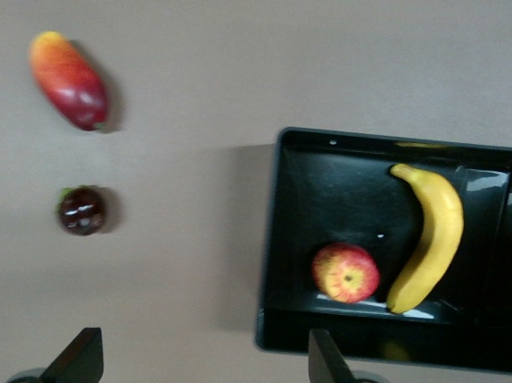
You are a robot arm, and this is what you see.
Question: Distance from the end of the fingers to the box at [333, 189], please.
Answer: 0.339 m, roughly.

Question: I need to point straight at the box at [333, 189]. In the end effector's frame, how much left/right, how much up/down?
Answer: Move the gripper 0.146 m right and 0.070 m up.

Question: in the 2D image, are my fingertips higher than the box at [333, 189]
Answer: No.

